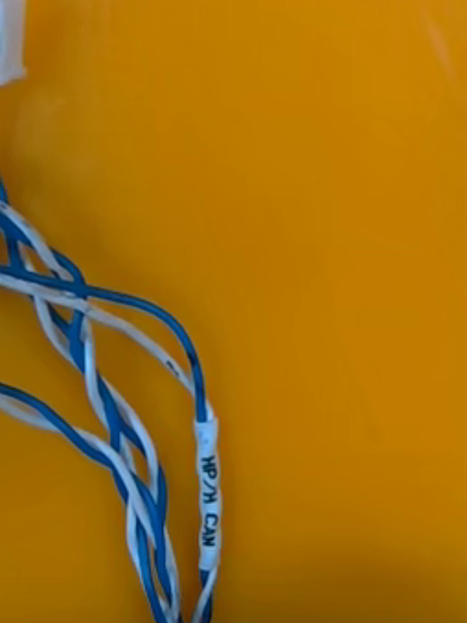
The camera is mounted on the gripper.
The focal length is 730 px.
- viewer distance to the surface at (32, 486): 3.6 inches
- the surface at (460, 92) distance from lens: 3.0 inches
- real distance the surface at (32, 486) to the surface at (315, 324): 1.6 inches
